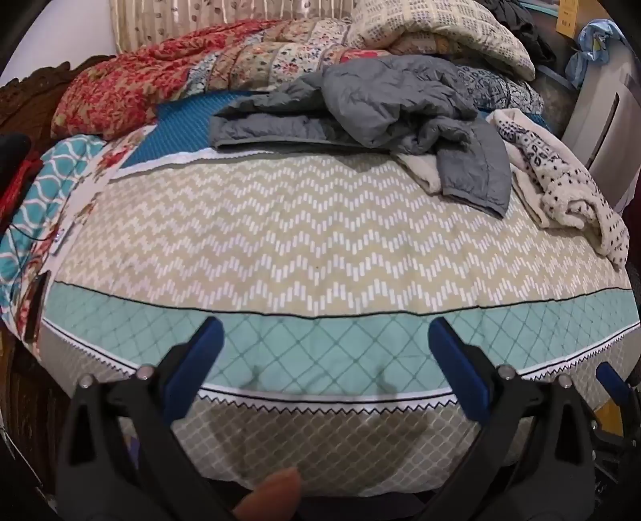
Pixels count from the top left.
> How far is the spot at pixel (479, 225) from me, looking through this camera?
29.0 centimeters
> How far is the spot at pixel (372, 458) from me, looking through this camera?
15.1 centimeters
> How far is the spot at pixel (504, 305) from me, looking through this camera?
21.9 centimeters
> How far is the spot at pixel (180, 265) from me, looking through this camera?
27.3 centimeters
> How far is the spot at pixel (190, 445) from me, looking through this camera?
15.3 centimeters
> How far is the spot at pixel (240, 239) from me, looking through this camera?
29.4 centimeters
